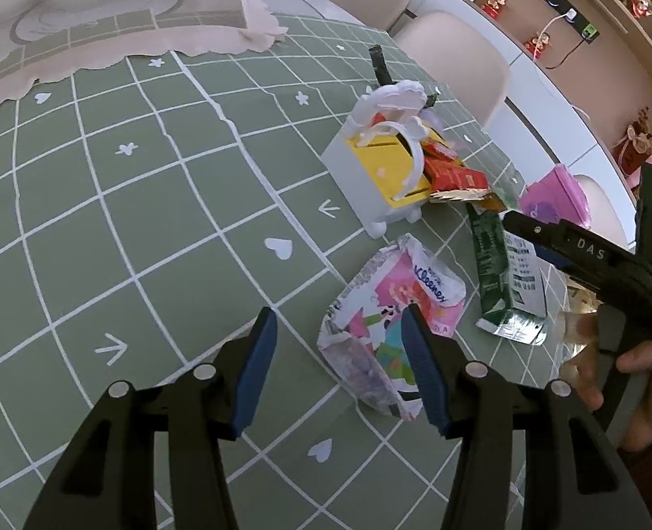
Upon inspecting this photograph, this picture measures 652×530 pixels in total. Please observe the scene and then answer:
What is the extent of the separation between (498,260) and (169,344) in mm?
237

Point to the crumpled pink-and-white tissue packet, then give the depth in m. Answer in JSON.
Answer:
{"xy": [389, 321], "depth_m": 0.153}

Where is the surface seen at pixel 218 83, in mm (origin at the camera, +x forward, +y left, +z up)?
(194, 86, 139)

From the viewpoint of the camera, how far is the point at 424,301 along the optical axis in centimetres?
17.0

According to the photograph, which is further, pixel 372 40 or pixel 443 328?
pixel 372 40

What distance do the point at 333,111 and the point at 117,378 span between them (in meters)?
0.252

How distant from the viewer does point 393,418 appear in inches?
5.88

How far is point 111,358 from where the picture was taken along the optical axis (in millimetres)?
102

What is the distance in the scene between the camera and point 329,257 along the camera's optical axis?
6.91 inches

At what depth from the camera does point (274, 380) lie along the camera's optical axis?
132 mm

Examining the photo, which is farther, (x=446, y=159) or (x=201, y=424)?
(x=446, y=159)

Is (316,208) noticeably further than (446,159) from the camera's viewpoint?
No

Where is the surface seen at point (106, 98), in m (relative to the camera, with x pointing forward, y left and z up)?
(0.142, 0.154, 0.110)

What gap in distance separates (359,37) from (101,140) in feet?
1.349

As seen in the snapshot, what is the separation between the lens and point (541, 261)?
32.3cm

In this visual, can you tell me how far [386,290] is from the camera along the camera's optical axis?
0.524 feet

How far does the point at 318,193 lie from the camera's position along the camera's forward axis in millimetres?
192

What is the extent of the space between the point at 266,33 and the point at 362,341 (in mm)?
309
